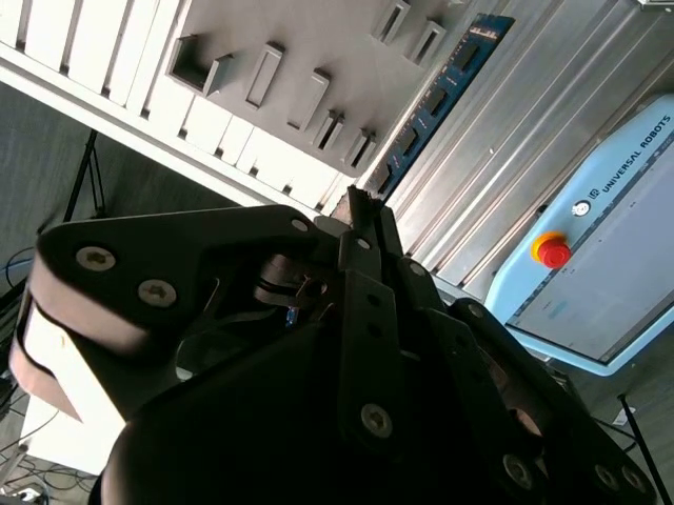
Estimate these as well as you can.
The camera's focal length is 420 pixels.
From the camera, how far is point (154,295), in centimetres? Roughly 7.5 cm.
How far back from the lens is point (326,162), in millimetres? The depth is 426 mm.
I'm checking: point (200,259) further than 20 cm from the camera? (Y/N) N
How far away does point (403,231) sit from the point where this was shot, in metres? 0.471 m, roughly.
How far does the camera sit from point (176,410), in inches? Around 2.4 in.
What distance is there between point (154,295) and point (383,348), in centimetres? Somewhere around 4.6 cm.
